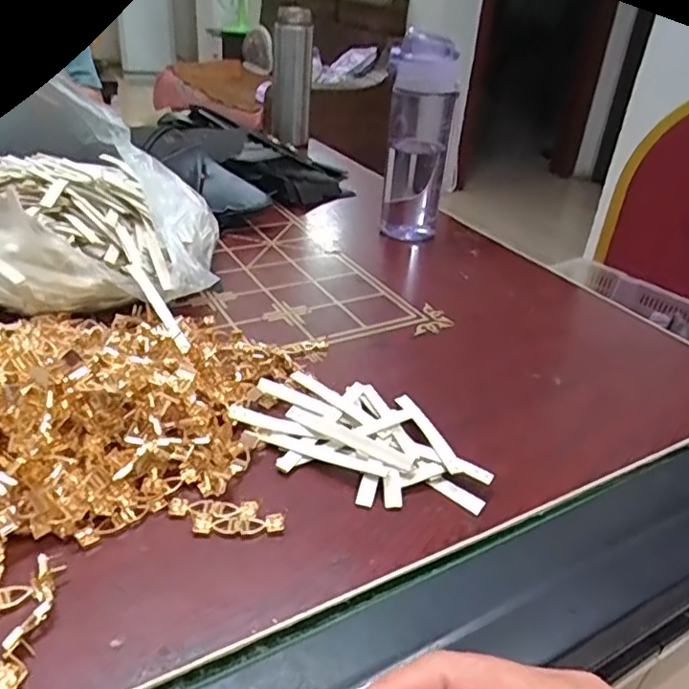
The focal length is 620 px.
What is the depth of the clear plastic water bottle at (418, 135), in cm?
71.7
